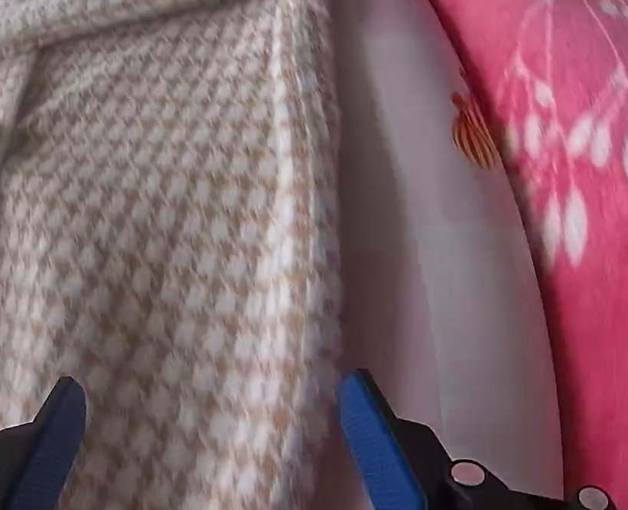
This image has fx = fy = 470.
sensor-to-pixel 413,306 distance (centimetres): 16.0
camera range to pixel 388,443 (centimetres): 9.0
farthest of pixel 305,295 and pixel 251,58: pixel 251,58
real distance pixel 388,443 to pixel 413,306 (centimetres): 7.5
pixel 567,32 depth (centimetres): 17.7
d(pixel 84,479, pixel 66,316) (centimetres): 5.8
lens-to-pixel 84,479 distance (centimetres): 13.1
